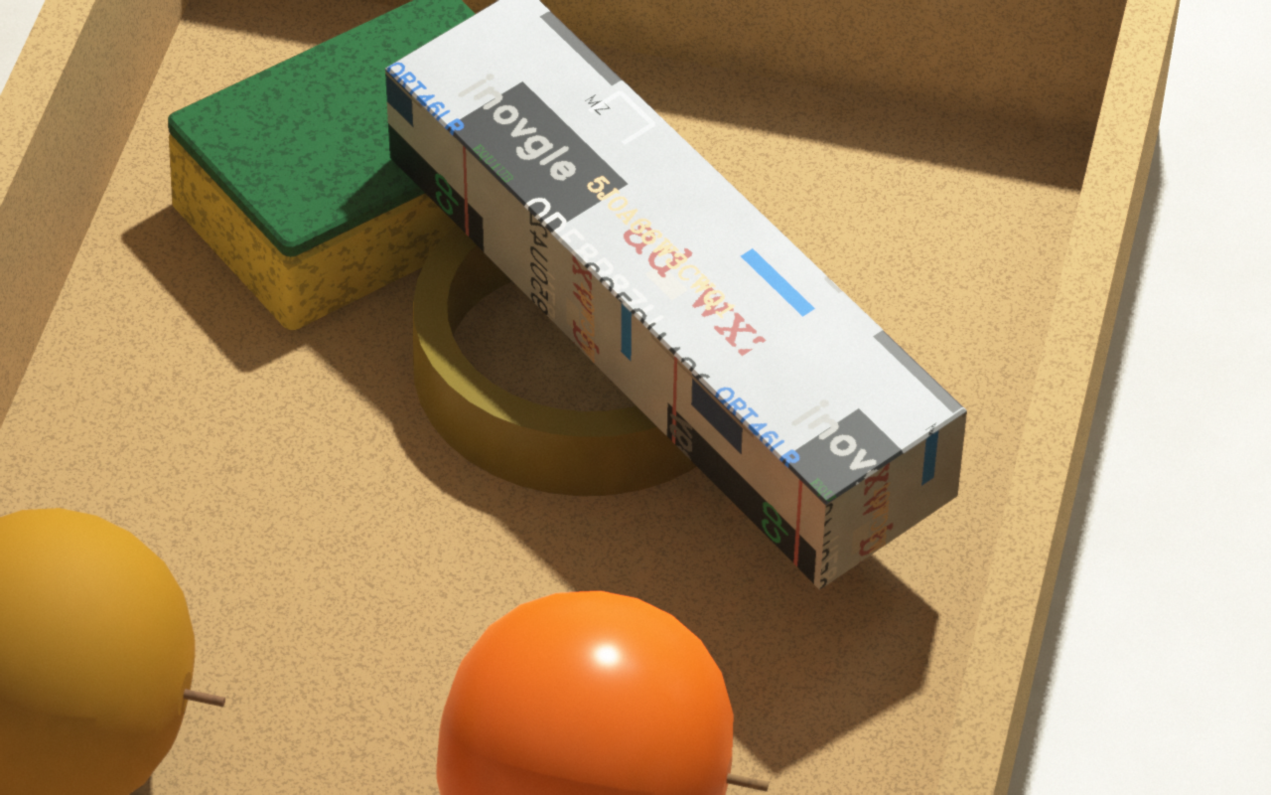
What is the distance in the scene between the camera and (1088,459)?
1287 mm

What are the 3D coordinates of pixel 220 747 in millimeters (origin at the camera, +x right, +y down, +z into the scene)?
(-106, 90, 1205)

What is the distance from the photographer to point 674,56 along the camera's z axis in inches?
54.37

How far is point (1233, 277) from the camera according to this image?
1.335 m

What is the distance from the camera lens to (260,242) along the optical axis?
128.9 centimetres

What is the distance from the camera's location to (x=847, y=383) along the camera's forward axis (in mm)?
1206

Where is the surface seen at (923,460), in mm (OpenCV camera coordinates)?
(74, 16, 1205)

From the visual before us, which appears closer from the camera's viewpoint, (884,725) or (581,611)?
(581,611)

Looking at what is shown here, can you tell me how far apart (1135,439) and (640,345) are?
153 mm

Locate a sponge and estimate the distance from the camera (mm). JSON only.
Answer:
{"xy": [311, 171], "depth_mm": 1295}

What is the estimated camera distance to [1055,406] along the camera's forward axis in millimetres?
1198

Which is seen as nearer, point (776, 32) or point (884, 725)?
point (884, 725)

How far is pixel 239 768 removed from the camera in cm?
120.1

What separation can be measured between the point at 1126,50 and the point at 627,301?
6.58 inches

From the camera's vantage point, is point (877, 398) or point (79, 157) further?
point (79, 157)

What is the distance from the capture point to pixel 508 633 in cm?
114.3

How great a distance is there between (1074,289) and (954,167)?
0.453ft

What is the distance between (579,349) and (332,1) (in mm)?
156
